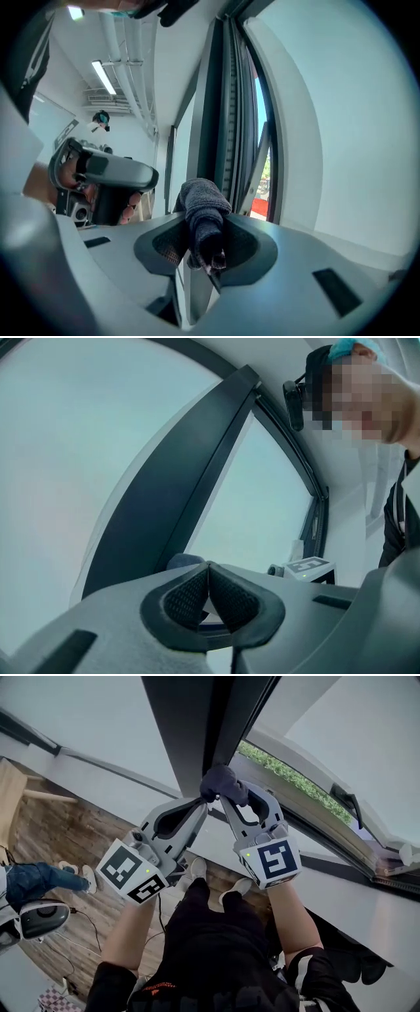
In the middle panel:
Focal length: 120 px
What's the camera-distance offset of the point at [237, 555] beyond the point at [302, 580]? Answer in a sentence.
My estimate is 0.371 metres.
Which object has the greater depth, the point at [302, 571] or the point at [96, 505]? Answer in a sentence.
The point at [96, 505] is the farther one.
Which is nearer to the camera, would you say: the point at [286, 443] or the point at [276, 587]? Tell me briefly.
The point at [276, 587], I think.
Could you estimate how far the point at [150, 414] is from the camera? Tell me briefly.
Maybe 0.283 metres.
Roughly how far is the point at [302, 580] from the point at [237, 555] in the actual scene? Tell me briefly.
Just about 0.391 metres.
